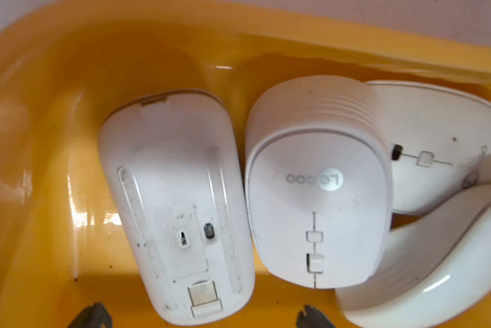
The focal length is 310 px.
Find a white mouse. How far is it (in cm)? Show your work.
Pixel: (450, 255)
Edge pixels: (421, 218), (470, 306)
Apparent size = √((470 − 421)² + (306 − 218)²) = 101 px
Physical size ≈ 4.6 cm
Distance from the camera = focal length × physical size ÷ apparent size = 310 × 4.6 ÷ 101 = 14.1 cm
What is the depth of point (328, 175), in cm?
12.1
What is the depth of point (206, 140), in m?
0.117
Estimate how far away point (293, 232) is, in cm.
13.0
